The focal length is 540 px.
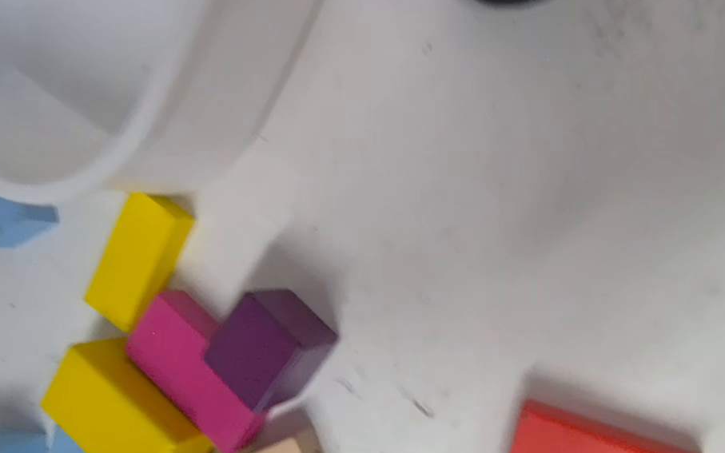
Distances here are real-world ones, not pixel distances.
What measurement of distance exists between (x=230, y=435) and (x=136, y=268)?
73mm

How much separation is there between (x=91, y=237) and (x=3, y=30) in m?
0.098

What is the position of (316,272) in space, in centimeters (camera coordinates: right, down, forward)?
(-1.6, 1.8, 21.2)

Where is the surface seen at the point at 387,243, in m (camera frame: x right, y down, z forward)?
(0.010, 0.007, 0.202)

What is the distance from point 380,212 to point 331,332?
0.150ft

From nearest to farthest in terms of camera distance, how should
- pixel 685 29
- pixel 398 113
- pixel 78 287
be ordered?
pixel 685 29
pixel 398 113
pixel 78 287

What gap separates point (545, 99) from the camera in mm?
183

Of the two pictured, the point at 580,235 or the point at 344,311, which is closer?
the point at 580,235

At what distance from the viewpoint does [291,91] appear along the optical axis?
8.76 inches

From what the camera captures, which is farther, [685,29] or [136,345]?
[136,345]

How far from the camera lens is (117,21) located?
0.255m

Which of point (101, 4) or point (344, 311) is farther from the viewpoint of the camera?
point (101, 4)

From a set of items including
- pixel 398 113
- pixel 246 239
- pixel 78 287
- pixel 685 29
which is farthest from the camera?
pixel 78 287

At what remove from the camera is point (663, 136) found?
0.167 meters

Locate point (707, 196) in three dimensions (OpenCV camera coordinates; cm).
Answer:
(11.0, -0.9, 16.0)

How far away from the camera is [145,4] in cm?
25.0

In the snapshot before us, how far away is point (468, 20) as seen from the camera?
0.196 metres

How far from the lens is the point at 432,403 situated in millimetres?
189

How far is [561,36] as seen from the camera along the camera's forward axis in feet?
0.601

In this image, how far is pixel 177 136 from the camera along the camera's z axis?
0.180 meters

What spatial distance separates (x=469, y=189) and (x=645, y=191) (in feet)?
0.194

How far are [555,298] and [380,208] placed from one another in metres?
0.071

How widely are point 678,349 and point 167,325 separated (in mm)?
185
